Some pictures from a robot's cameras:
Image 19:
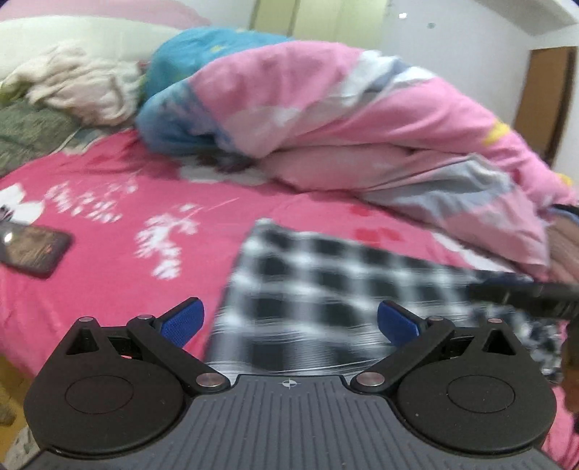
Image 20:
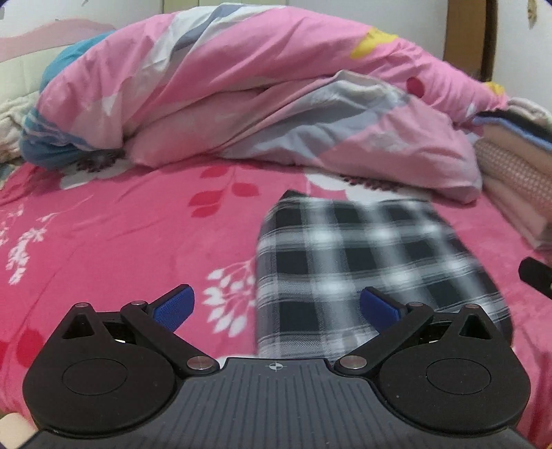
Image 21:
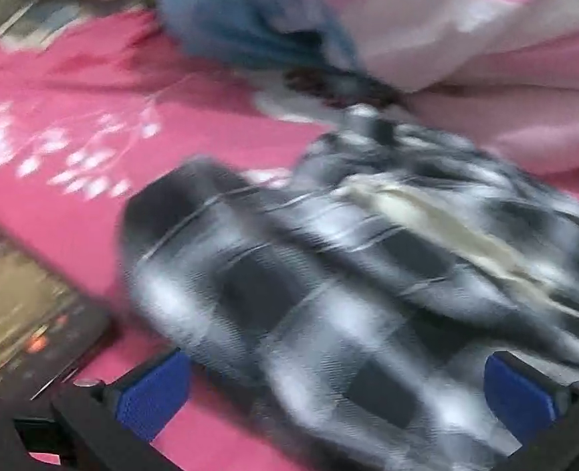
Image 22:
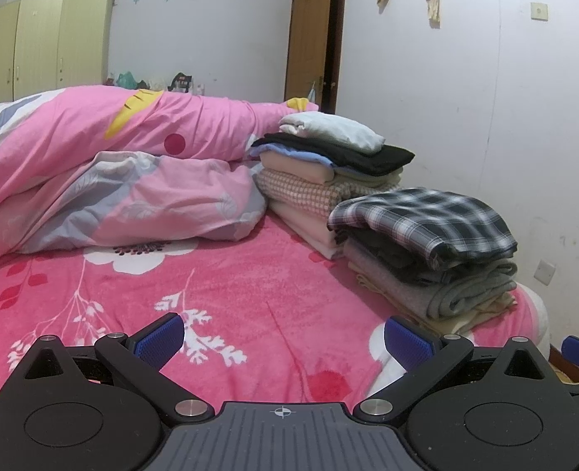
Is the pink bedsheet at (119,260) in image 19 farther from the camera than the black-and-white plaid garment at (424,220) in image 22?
nope
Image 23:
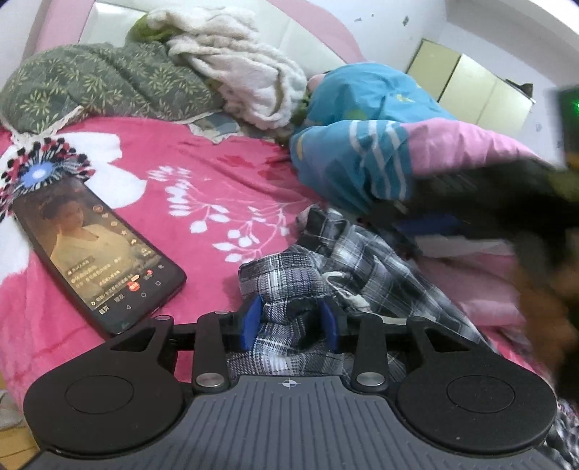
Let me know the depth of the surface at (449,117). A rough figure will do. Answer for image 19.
43 cm
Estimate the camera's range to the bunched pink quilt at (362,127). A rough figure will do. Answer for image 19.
43 cm
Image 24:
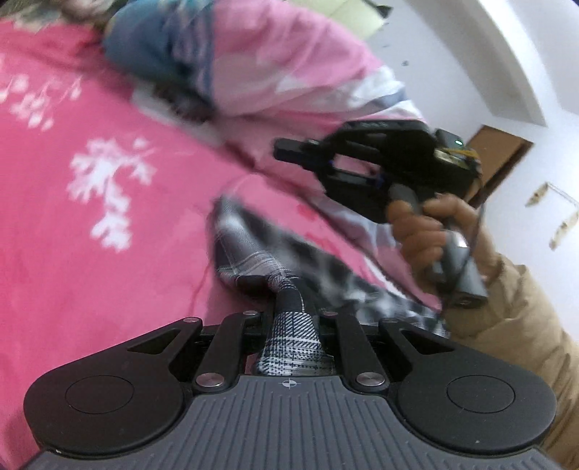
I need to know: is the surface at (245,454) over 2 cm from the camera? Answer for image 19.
yep
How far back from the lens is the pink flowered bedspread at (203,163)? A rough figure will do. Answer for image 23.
38 cm
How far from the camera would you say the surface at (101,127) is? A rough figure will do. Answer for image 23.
30 cm
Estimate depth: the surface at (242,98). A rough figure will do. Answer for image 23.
51 cm
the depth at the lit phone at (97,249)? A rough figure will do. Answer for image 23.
16 cm
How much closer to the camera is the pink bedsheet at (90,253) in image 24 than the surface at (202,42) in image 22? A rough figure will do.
186 cm
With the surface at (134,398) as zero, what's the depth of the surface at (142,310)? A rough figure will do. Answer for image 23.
9 cm
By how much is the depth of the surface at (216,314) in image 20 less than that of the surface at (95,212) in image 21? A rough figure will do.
7 cm
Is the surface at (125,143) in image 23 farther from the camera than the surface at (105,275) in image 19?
yep
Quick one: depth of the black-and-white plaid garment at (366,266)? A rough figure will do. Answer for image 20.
23 cm
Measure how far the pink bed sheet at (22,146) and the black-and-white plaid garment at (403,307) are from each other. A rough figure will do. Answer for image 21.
29 cm
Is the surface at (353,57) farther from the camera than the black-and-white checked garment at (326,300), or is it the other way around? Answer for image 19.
the surface at (353,57)
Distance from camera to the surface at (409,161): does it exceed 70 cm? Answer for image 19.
nope
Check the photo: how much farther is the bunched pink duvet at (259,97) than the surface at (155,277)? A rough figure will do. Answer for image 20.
16 cm
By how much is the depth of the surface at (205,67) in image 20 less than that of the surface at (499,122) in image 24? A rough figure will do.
176 cm
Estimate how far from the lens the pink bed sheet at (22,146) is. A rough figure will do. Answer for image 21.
33 cm
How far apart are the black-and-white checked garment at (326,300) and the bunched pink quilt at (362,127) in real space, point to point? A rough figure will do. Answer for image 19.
32 cm
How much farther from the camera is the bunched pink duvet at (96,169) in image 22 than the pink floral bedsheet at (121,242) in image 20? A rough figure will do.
23 cm
